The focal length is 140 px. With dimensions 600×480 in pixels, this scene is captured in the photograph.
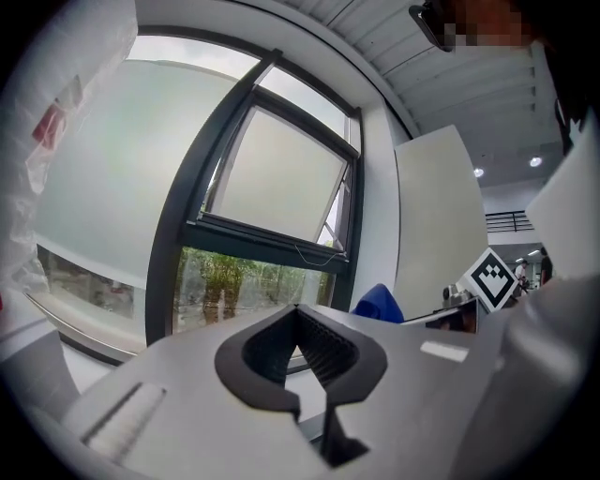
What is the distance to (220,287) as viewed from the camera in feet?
1.993

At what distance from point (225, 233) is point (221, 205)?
17.1 centimetres

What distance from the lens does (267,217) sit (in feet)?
2.280

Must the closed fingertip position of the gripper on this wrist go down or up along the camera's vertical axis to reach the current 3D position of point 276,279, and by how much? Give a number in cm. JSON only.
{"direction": "down", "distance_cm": 17.1}

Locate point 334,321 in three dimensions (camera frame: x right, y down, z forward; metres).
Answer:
(0.021, 0.048, 0.074)

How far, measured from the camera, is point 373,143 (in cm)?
87.9

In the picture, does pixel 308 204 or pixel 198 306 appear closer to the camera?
pixel 198 306

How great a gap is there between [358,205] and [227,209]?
782 millimetres

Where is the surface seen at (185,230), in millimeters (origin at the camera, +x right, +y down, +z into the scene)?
(-407, -31, 429)

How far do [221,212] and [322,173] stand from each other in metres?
0.652

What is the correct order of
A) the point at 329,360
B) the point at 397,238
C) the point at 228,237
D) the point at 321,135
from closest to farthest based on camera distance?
the point at 329,360 → the point at 228,237 → the point at 397,238 → the point at 321,135

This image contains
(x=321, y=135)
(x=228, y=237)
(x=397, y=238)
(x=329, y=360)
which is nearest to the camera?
(x=329, y=360)

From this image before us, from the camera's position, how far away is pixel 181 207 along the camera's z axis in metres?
0.386

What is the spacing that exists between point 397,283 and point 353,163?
853 millimetres

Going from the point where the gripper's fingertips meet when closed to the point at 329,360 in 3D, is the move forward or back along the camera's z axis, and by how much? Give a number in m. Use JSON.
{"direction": "back", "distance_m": 0.045}

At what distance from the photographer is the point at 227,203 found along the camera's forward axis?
0.598 meters

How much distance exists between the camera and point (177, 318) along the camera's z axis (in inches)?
18.81

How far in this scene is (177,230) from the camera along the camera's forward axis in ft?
1.257

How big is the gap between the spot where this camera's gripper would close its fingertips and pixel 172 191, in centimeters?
54.2

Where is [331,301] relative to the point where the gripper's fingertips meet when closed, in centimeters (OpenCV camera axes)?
(20.9, 36.3, 77.3)

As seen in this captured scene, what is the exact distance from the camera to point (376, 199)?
2.649 feet

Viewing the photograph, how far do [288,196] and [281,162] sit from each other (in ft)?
0.644

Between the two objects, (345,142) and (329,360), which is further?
(345,142)

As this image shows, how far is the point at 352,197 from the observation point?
0.891 m

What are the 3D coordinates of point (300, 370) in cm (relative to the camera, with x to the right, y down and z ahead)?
(1.0, 76.6, 64.5)

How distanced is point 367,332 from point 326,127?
41.16 inches

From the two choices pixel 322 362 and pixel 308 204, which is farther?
pixel 308 204
